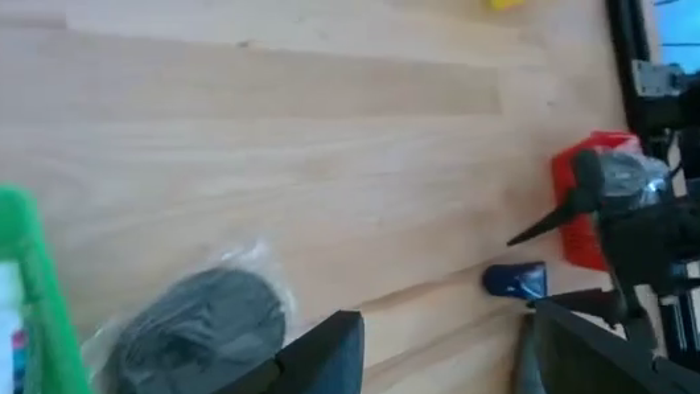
Q: how should u move the fingers to reach the green tray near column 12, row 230 (side, height, depth)
Use centimeters.
A: 17.2 cm left, 0.1 cm up, 6.7 cm forward
